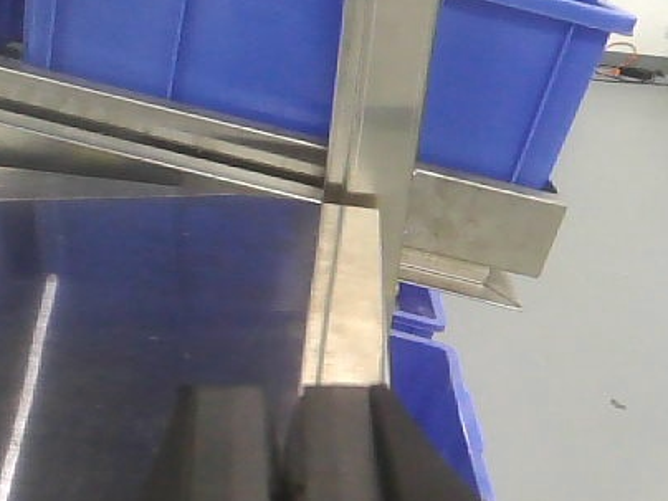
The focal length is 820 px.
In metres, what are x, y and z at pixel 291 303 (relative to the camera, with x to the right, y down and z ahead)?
(-0.023, 0.029, 0.443)

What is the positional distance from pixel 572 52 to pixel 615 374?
4.953 ft

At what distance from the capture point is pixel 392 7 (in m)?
0.547

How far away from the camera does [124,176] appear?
0.609 m

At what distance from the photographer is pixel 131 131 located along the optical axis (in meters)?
0.630

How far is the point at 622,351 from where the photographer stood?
209.1cm

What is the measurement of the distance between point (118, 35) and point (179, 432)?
0.583m

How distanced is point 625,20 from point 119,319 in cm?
41.6

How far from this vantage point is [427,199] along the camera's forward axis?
0.649 meters

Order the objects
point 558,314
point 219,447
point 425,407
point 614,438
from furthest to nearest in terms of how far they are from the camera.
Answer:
point 558,314 → point 614,438 → point 425,407 → point 219,447

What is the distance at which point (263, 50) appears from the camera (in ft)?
2.074

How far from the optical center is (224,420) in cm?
10.1

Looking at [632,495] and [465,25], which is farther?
[632,495]

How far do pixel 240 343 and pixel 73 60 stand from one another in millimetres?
349

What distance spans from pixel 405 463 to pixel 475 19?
0.564m

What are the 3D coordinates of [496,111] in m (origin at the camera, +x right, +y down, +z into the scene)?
(0.127, -0.109, 0.646)

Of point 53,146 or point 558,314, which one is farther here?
point 558,314

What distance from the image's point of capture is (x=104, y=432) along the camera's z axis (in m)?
0.326

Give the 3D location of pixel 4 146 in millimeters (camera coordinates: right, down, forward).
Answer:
(-248, -79, 603)

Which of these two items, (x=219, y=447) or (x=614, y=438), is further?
(x=614, y=438)

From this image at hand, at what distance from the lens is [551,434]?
1.725 m

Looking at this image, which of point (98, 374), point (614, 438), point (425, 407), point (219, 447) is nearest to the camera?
point (219, 447)

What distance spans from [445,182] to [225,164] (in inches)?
6.76
